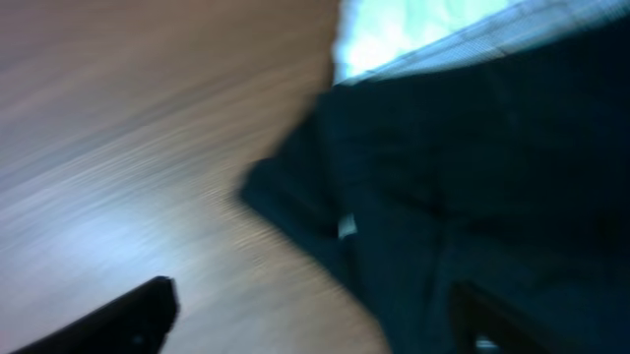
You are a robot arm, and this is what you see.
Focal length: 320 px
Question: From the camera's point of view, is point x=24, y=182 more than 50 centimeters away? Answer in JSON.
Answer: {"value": false}

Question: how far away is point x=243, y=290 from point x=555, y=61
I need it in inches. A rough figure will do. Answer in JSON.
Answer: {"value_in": 11}

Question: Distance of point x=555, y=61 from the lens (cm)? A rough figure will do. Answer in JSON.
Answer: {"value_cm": 22}

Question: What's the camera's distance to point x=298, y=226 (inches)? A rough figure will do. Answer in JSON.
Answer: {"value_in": 9}

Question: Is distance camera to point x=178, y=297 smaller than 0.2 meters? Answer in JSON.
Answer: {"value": false}

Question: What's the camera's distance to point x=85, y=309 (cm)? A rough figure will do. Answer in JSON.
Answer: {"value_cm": 26}

